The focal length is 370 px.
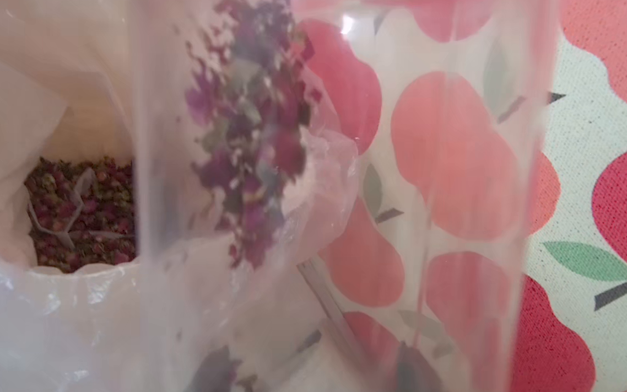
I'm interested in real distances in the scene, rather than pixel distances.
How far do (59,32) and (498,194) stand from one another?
1.287 feet

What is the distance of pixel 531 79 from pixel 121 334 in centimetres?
36.9

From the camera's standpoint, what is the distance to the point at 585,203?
353 millimetres

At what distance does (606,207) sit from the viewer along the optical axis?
34.4cm

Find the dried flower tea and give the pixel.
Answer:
(253, 117)

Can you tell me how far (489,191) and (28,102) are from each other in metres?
0.388

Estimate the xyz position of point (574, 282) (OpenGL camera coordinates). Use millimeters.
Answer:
(261, -79, -382)

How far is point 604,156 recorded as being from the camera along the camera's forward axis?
333 mm

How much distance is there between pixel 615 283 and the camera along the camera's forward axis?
1.178 feet

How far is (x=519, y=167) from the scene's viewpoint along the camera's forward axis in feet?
1.177

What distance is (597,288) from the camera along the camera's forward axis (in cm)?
37.0

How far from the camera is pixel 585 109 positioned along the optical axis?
330mm

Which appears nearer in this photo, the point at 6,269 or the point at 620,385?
the point at 6,269

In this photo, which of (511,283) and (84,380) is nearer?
(84,380)

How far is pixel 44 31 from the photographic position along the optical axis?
242mm

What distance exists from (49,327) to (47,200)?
8.76 inches

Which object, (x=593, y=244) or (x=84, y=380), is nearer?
(x=84, y=380)

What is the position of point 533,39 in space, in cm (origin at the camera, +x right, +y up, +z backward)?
(19.8, 13.2, -32.5)
